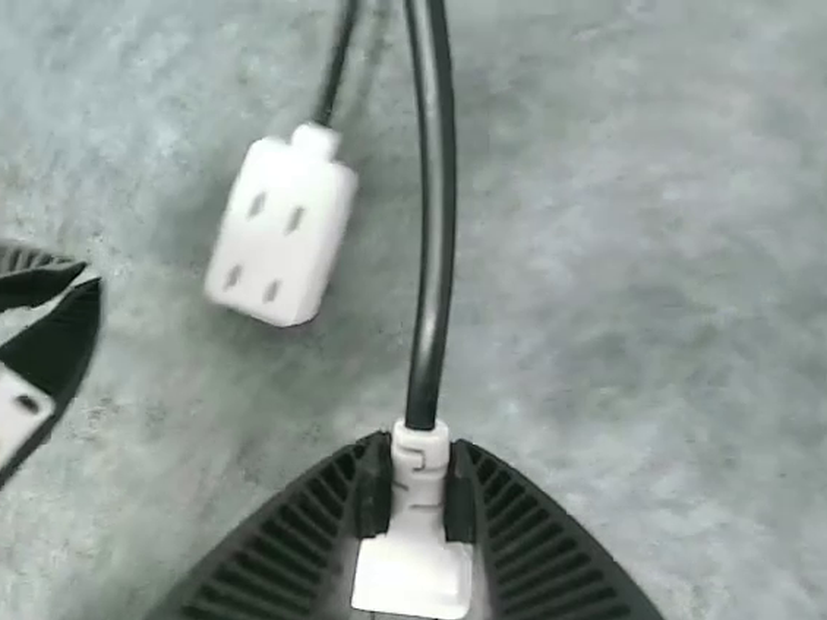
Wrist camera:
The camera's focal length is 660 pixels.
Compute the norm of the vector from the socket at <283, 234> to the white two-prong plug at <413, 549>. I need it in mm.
105 mm
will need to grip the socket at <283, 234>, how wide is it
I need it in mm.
33 mm
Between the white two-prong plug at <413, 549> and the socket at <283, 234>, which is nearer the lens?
the white two-prong plug
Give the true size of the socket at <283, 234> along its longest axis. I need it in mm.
59 mm
